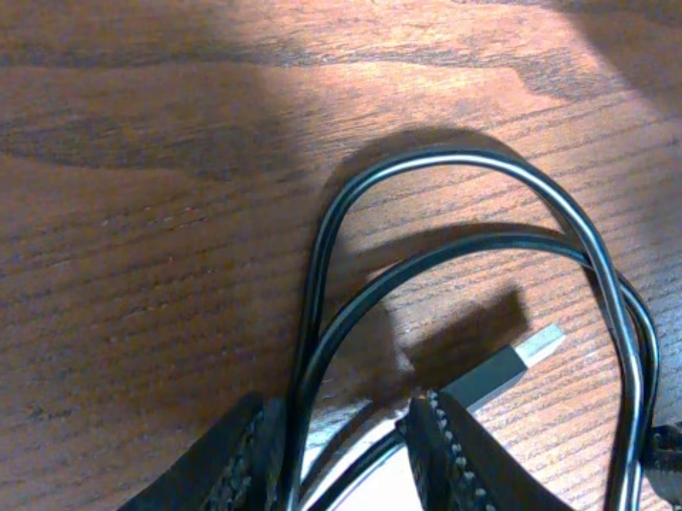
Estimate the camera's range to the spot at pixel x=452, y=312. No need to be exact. The camera sees the spot at pixel x=452, y=312 at a depth of 11 centimeters.
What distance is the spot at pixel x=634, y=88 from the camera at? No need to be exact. The spot at pixel x=634, y=88 has a depth from the camera of 12 centimeters.
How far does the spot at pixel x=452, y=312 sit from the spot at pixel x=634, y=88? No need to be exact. Taking depth into account, the spot at pixel x=634, y=88 and the spot at pixel x=452, y=312 are 8 centimeters apart.
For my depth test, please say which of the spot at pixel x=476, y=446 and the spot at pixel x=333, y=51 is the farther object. Of the spot at pixel x=476, y=446 and the spot at pixel x=333, y=51, the camera is farther from the spot at pixel x=333, y=51.
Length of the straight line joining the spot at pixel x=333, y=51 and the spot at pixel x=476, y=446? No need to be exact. Taking depth into account, the spot at pixel x=333, y=51 and the spot at pixel x=476, y=446 are 8 centimeters apart.
